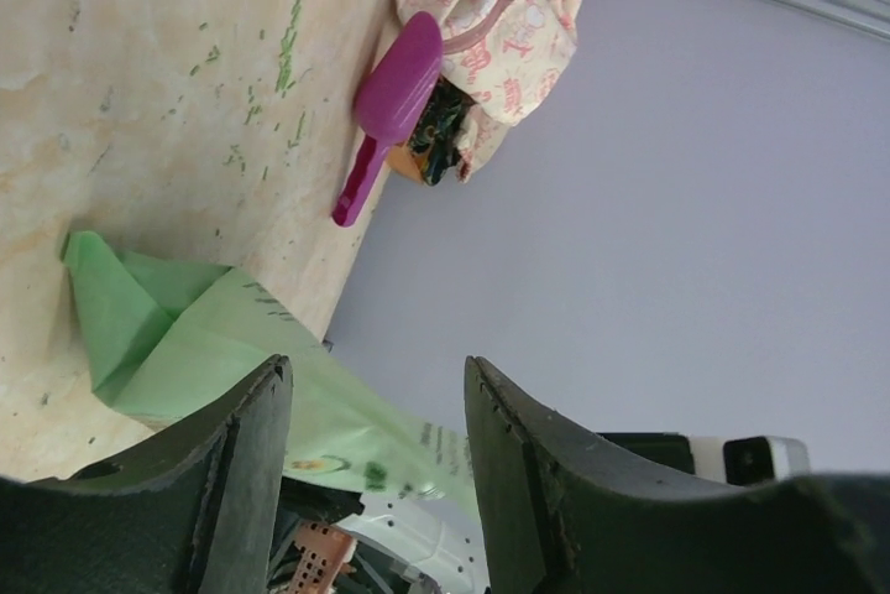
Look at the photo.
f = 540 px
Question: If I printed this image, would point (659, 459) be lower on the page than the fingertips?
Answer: yes

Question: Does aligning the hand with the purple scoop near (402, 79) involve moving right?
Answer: yes

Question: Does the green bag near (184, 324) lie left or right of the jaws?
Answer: left

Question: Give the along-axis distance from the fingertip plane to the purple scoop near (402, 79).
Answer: 36.3 cm

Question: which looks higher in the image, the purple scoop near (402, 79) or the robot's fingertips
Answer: the purple scoop near (402, 79)

